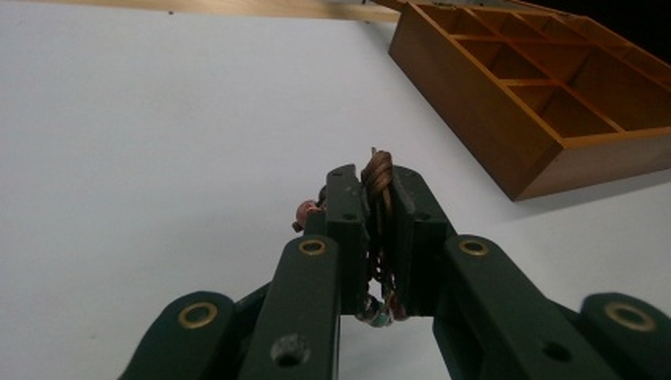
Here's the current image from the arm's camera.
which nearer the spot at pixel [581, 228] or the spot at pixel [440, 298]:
the spot at pixel [440, 298]
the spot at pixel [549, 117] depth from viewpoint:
262 mm
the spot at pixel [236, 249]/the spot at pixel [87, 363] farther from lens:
the spot at pixel [236, 249]
